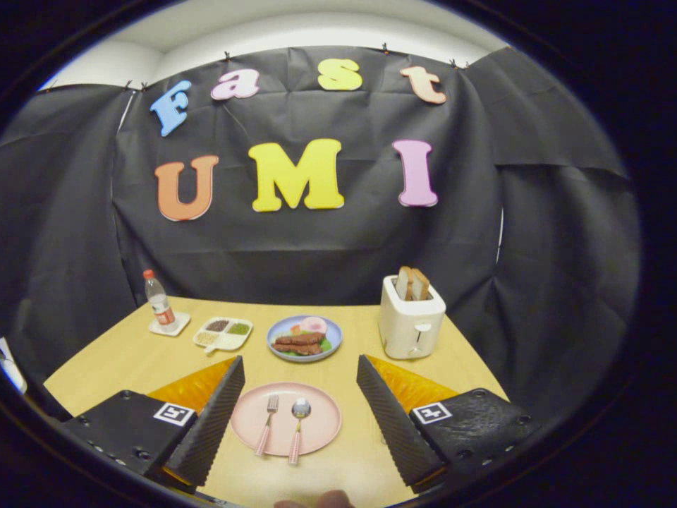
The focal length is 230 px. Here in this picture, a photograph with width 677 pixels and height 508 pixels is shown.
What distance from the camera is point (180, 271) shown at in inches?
31.30

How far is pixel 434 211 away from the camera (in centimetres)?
83.1

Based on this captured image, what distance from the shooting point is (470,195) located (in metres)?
0.80

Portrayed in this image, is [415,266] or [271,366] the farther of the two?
[415,266]

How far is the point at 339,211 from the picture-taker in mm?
804

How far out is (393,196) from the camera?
0.80 metres

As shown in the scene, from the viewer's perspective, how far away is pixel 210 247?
787mm

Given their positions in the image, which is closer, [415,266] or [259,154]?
[259,154]

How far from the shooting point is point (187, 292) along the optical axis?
2.696ft

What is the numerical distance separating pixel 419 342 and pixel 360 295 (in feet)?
1.45

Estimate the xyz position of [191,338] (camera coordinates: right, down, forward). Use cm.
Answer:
(-42.2, 28.7, 51.9)

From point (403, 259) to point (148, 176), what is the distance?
1166 millimetres

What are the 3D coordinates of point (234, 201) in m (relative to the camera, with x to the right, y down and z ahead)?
(-0.378, -0.227, 0.757)

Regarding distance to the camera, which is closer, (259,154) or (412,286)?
(412,286)

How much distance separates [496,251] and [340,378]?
88.6 centimetres

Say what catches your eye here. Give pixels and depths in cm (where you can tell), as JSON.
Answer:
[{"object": "table", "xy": [146, 353], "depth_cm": 38.8}, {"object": "small tray", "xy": [222, 334], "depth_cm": 54.1}, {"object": "fork", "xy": [265, 432]}, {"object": "blue plate", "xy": [276, 331], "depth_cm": 58.4}, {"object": "pink plate", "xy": [322, 430]}, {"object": "toaster", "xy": [410, 324], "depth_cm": 45.8}]

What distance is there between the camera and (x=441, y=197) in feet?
2.68

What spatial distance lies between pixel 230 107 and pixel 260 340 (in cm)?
99.2
